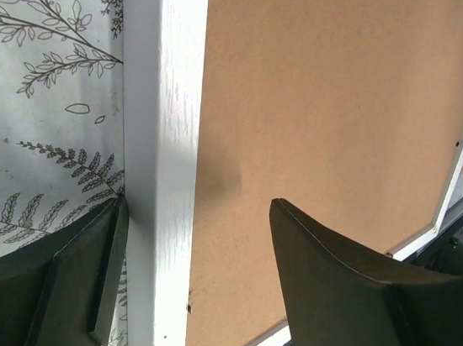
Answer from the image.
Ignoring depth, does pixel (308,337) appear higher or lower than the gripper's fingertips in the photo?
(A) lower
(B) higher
A
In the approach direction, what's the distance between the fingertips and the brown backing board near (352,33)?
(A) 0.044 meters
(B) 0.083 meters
B
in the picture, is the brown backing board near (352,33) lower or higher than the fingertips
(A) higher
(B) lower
A
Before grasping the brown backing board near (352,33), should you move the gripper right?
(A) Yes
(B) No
A
